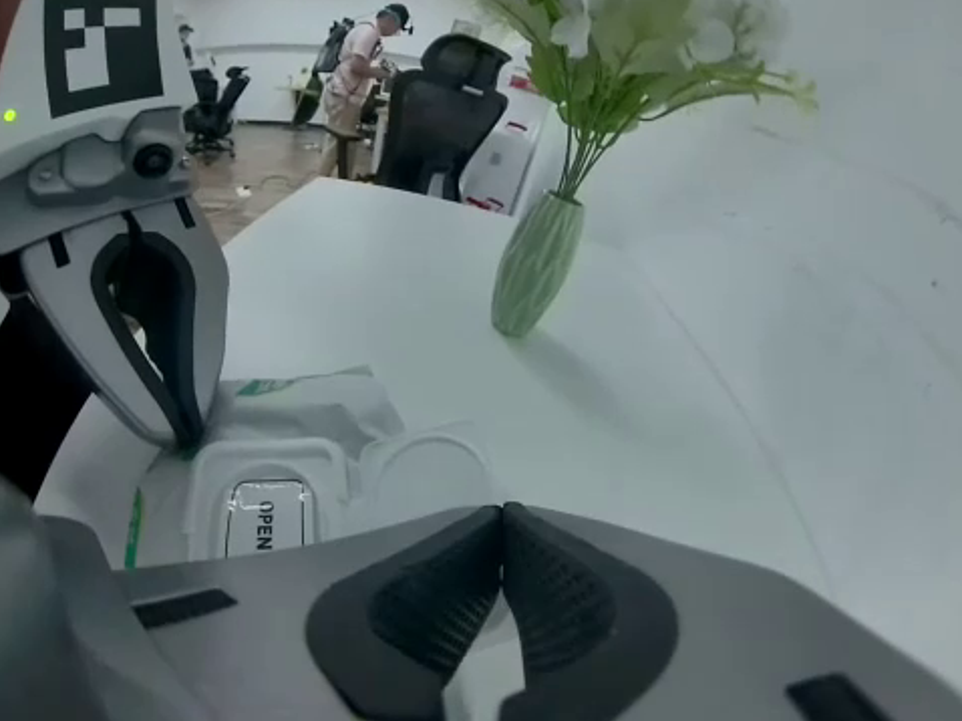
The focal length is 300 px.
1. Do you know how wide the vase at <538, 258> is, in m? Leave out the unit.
0.052
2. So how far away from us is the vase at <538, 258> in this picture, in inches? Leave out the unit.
8.9
